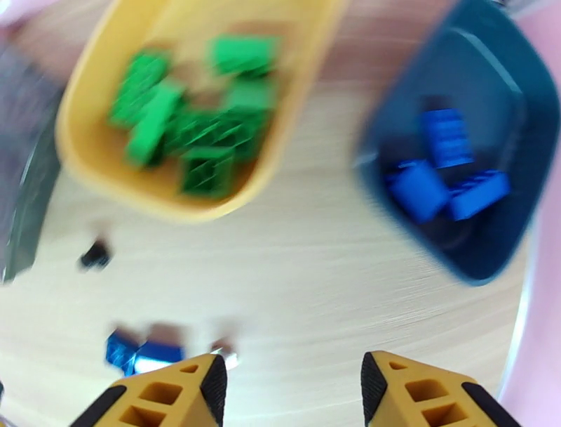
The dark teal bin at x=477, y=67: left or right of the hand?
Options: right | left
right
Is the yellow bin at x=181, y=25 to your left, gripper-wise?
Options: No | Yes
Yes
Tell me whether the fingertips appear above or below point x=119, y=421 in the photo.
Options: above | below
above
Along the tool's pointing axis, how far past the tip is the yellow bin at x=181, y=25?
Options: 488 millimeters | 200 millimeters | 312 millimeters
200 millimeters
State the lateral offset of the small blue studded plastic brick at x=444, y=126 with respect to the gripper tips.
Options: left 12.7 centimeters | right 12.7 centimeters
right 12.7 centimeters
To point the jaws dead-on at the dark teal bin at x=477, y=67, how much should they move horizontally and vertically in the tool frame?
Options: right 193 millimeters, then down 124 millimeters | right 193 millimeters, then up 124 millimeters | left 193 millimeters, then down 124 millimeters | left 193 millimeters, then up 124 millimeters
right 193 millimeters, then up 124 millimeters
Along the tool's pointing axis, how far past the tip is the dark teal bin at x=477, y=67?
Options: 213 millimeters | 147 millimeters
213 millimeters
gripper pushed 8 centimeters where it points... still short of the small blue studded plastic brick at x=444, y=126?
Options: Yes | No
Yes
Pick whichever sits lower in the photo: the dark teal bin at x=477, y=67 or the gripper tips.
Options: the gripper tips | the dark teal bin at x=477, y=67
the gripper tips
